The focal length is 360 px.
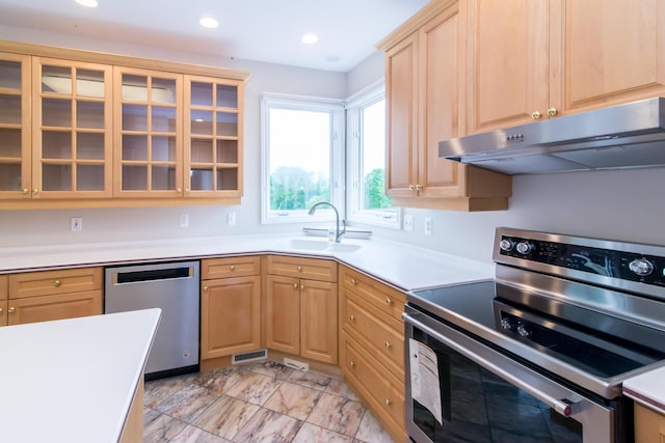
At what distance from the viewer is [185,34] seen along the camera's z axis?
2752mm

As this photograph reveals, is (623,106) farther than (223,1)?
No

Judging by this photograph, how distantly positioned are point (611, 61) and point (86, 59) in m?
3.05

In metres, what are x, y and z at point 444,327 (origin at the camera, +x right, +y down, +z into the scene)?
(0.44, 0.42, 1.40)

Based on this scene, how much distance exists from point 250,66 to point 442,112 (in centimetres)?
212

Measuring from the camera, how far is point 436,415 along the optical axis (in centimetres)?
146

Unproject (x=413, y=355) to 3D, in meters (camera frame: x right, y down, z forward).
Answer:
(0.36, 0.60, 1.60)

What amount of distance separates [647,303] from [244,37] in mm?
2965

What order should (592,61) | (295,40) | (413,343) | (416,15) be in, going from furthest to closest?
1. (295,40)
2. (416,15)
3. (413,343)
4. (592,61)

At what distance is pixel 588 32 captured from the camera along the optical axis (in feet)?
3.96

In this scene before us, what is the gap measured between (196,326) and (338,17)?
96.3 inches

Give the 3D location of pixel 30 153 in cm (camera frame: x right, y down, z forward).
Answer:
(-205, -47, 242)

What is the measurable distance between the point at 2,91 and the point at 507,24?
122 inches

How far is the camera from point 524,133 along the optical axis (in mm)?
1245

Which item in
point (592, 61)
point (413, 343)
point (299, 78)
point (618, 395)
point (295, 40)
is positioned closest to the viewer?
point (618, 395)

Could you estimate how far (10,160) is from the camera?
2.42 metres

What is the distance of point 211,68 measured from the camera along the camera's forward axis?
2848 mm

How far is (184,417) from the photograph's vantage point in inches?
84.5

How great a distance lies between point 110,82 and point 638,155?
3.09 meters

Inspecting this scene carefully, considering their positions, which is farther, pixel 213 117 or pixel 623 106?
pixel 213 117

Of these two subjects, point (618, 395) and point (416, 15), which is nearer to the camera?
point (618, 395)

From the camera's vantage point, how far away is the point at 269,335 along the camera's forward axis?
2.82 metres

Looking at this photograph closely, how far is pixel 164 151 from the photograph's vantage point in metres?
2.81
